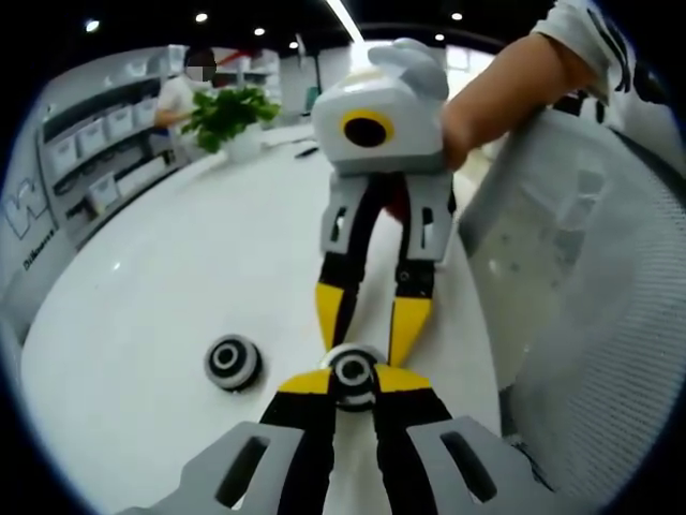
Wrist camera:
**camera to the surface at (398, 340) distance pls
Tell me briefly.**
The surface at (398, 340) sits 126 mm from the camera.

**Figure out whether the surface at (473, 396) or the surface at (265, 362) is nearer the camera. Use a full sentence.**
In the comparison between the surface at (265, 362) and the surface at (473, 396), the closer to the camera is the surface at (473, 396).

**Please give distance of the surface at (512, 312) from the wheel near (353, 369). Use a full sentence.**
From the surface at (512, 312) to the wheel near (353, 369) it is 1378 mm.

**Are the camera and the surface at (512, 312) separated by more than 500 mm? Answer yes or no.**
yes

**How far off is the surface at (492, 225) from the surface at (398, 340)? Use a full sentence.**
The real-world distance between the surface at (398, 340) and the surface at (492, 225) is approximately 199 mm.

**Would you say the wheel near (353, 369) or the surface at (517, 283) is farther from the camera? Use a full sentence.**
Checking the wheel near (353, 369) against the surface at (517, 283), the farther from the camera turns out to be the surface at (517, 283).

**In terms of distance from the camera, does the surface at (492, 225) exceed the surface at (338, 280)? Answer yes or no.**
yes

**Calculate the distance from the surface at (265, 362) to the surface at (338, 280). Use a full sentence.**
The surface at (338, 280) lies at a distance from the surface at (265, 362) of about 81 mm.

